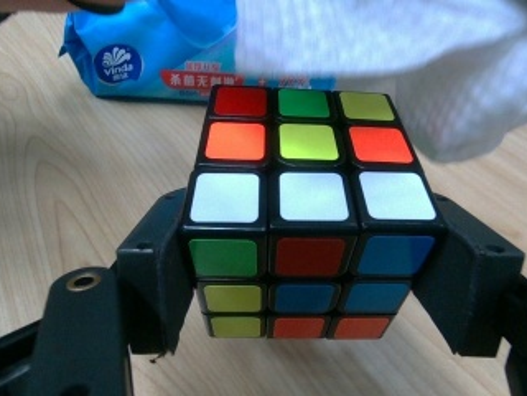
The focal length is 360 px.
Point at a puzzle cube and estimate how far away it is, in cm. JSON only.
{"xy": [312, 228], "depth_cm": 7.4}
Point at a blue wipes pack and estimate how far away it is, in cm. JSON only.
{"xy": [150, 53], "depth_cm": 25.2}
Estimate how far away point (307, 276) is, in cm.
8.4
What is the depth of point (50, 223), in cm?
19.4
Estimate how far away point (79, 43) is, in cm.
24.9
